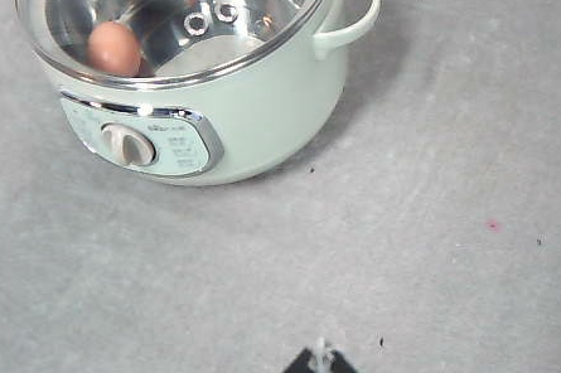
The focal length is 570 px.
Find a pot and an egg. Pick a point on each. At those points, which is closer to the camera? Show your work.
Pot: pixel (241, 102), depth ≈ 39.3 cm
Egg: pixel (115, 45), depth ≈ 45.3 cm
Depths: 39.3 < 45.3
Closer: pot
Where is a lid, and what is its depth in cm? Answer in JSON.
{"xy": [184, 0], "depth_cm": 50.2}
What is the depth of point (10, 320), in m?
0.449
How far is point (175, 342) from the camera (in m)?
0.432
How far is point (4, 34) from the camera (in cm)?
59.3
